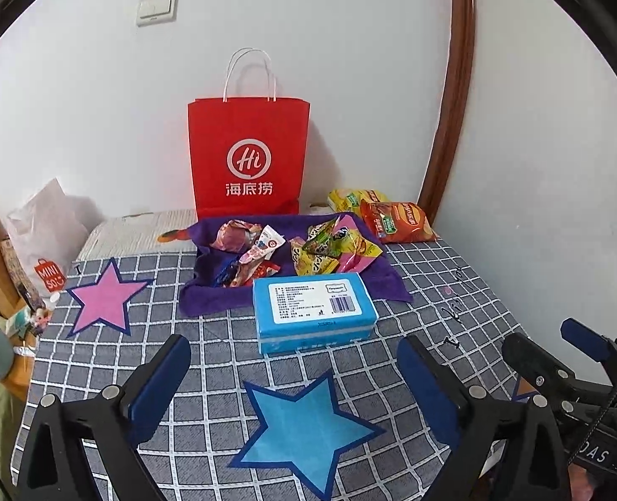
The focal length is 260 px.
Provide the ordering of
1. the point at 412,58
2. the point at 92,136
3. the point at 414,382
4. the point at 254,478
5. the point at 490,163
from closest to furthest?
1. the point at 414,382
2. the point at 254,478
3. the point at 92,136
4. the point at 412,58
5. the point at 490,163

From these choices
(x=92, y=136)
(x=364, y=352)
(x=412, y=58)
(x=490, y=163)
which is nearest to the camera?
(x=364, y=352)

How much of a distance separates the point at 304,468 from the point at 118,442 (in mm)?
243

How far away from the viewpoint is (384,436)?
0.236 metres

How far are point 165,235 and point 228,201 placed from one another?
15.9 centimetres

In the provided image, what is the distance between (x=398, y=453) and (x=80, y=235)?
2.479 feet

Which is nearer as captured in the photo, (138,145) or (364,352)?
(364,352)

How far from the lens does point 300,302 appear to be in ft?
1.063

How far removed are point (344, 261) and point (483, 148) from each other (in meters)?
0.553

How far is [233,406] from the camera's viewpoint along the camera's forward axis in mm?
247

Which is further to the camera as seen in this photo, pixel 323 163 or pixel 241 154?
pixel 323 163

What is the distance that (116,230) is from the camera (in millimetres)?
485

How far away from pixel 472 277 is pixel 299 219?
1.389ft

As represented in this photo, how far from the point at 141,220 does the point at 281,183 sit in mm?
351

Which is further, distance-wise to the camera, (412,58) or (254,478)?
(412,58)

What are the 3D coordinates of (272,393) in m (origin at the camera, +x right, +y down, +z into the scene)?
(-0.042, 0.171, 0.273)

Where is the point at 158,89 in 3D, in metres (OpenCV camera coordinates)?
(-0.317, -0.359, 0.413)

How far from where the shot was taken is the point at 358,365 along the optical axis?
322 mm

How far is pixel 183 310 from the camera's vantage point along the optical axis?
0.342m

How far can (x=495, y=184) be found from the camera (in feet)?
1.840

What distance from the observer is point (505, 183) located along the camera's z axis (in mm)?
529

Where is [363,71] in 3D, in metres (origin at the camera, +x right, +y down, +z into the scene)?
(0.144, -0.449, 0.525)

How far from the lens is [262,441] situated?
0.217 m
